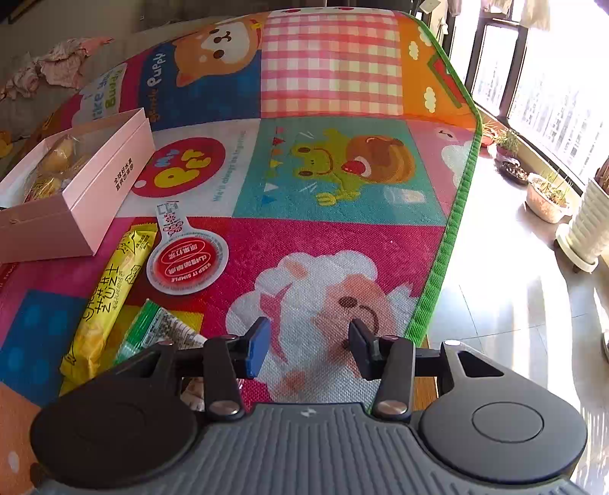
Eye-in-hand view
The camera is separated from pixel [276, 141] by 0.326 m.
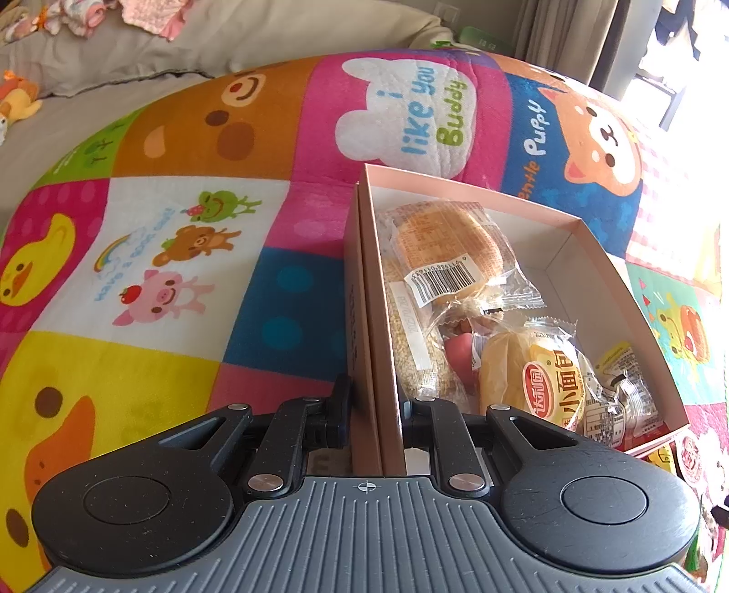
The camera is separated from pixel [447, 458] by 0.070 m.
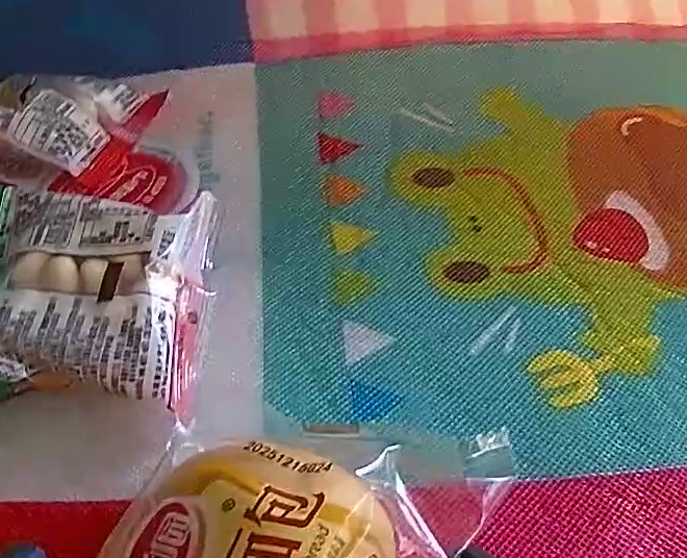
The camera is separated from pixel [400, 67] by 0.301 m.
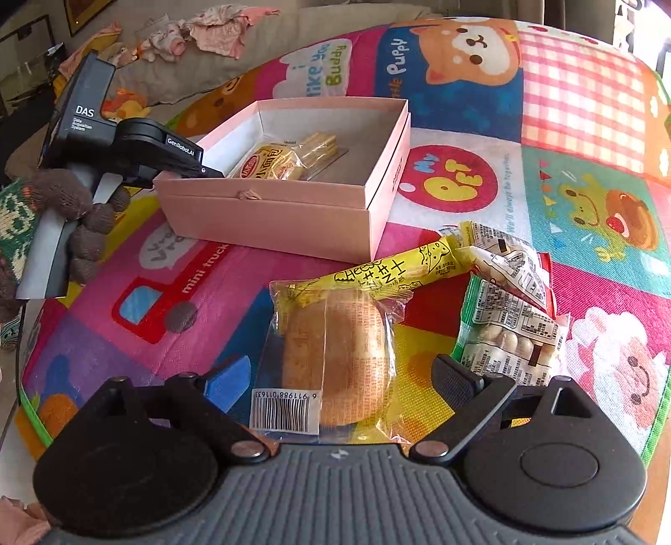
The camera is separated from pixel [407, 178] by 0.308 m.
